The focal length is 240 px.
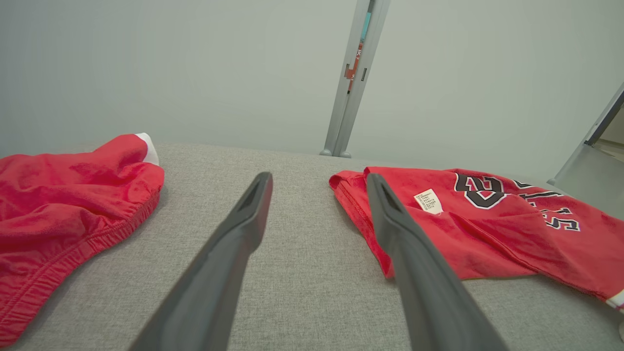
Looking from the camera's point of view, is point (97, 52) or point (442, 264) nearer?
point (442, 264)

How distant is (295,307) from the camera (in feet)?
0.624

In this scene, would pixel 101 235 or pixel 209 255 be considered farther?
pixel 101 235

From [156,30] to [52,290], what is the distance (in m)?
0.589

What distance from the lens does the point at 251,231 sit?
79 millimetres

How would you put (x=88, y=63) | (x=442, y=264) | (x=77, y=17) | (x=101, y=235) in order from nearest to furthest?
(x=442, y=264), (x=101, y=235), (x=77, y=17), (x=88, y=63)

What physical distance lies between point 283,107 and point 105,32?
17.66 inches

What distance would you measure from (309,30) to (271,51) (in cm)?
10.9

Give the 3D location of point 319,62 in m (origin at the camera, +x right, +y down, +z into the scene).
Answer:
(0.021, -0.279, 0.629)

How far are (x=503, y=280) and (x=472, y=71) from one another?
67.2 centimetres

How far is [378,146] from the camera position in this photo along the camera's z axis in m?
0.786

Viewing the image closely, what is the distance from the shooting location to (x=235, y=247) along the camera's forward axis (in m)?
0.070

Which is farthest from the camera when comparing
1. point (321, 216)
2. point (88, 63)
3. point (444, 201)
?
point (88, 63)

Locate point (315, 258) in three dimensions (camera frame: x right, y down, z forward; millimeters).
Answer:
(4, 88, 233)

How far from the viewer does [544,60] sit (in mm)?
724

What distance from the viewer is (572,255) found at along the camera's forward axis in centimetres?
26.1

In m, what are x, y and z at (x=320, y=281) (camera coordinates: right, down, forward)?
(0.008, 0.102, 0.213)

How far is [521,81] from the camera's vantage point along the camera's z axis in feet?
2.454

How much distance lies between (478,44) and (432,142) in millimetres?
309

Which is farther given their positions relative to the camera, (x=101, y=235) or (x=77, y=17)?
(x=77, y=17)

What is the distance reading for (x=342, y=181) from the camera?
318mm

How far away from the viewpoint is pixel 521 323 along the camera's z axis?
21.2cm

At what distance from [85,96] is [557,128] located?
61.30 inches
